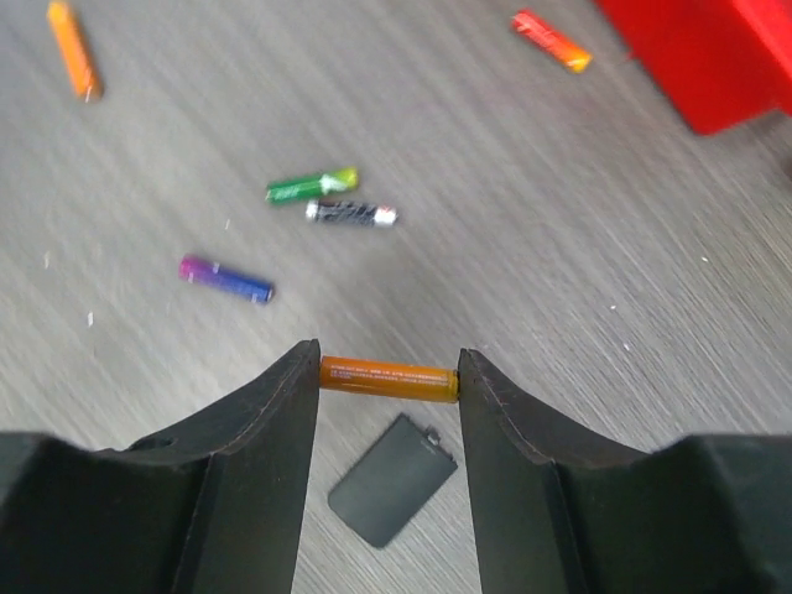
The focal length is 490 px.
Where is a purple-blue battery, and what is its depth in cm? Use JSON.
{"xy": [199, 271], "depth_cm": 22.3}
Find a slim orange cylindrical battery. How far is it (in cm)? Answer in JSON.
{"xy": [87, 83], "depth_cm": 22.3}
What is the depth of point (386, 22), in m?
0.243
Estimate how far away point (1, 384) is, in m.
0.223
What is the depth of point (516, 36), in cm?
24.8
